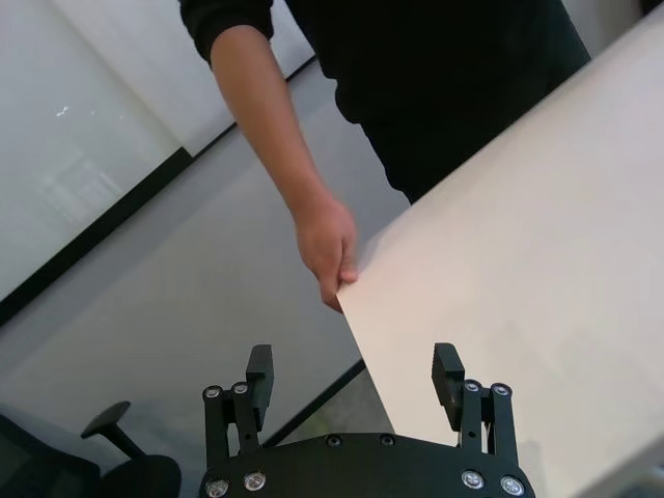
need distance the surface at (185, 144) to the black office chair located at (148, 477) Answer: 1.00 m
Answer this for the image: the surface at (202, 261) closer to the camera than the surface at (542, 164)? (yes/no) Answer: No
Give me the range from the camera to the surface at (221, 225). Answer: 1.32 m
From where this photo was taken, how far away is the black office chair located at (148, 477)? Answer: 1.21 m
